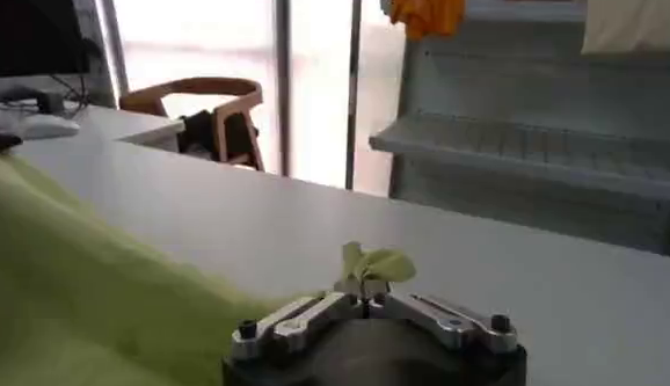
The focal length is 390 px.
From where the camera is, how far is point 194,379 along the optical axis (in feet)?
0.816

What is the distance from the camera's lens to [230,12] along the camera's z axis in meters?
1.942

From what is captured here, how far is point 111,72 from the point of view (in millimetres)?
2436

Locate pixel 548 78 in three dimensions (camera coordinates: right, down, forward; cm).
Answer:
(67.3, -36.0, 118.2)

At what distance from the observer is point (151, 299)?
0.262 meters

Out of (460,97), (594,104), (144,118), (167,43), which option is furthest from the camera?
(167,43)

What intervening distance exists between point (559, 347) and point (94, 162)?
2.428 ft

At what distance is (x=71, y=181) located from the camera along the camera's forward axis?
2.008 feet

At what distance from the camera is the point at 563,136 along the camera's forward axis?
1.159 meters

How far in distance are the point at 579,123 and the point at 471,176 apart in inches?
14.69

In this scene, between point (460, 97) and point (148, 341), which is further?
point (460, 97)

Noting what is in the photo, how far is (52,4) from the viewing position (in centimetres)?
101.7

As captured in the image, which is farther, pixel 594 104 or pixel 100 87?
pixel 100 87

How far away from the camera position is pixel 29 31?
993 mm

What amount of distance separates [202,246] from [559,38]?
1.202 m

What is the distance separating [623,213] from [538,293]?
108.9 cm

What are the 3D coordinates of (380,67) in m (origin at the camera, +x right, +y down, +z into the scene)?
(0.193, -0.521, 1.612)
